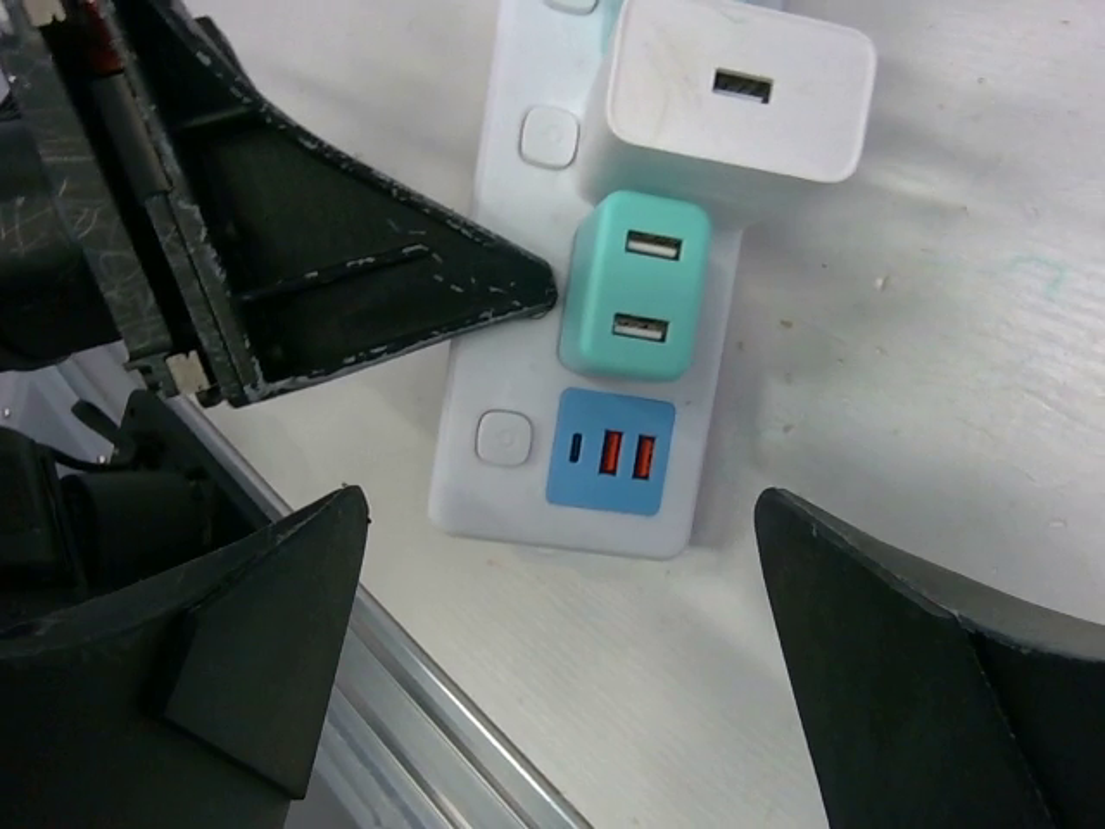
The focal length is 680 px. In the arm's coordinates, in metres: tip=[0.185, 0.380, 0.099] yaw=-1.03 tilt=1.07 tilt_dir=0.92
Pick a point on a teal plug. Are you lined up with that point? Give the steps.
Teal plug: pixel (634, 308)
Where the gripper would land, going straight down: (664, 500)
Gap right in the image: about 0.012 m, after correcting for the viewing angle (in raw pixels, the point is left of the landing spot)
Gap up in the image: about 0.045 m
Image right, in the arm's axes = (cos(yaw), sin(yaw)) = (cos(-1.03), sin(-1.03)) = (0.515, -0.857)
Image up, in the arm's axes = (-sin(yaw), cos(yaw)) = (0.857, 0.515)
Move = gap right * image right + gap up * image up = 0.012 * (0.515, -0.857) + 0.045 * (0.857, 0.515) = (0.045, 0.013) m
Target = tip + move = (0.185, 0.380) + (0.045, 0.013) = (0.230, 0.393) m
Length of the move = sqrt(0.045^2 + 0.013^2) = 0.047 m
Lined up (within 0.02 m)? 0.047 >= 0.02, so no
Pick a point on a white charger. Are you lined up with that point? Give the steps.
White charger: pixel (739, 85)
Where the gripper would land, going straight down: (664, 500)
Gap right in the image: about 0.043 m
Gap up in the image: about 0.083 m
Image right, in the arm's axes = (cos(yaw), sin(yaw)) = (cos(-1.03), sin(-1.03)) = (0.515, -0.857)
Image up, in the arm's axes = (-sin(yaw), cos(yaw)) = (0.857, 0.515)
Move = gap right * image right + gap up * image up = 0.043 * (0.515, -0.857) + 0.083 * (0.857, 0.515) = (0.093, 0.006) m
Target = tip + move = (0.185, 0.380) + (0.093, 0.006) = (0.278, 0.386) m
Length of the move = sqrt(0.093^2 + 0.006^2) = 0.093 m
Lined up (within 0.02 m)? 0.093 >= 0.02, so no
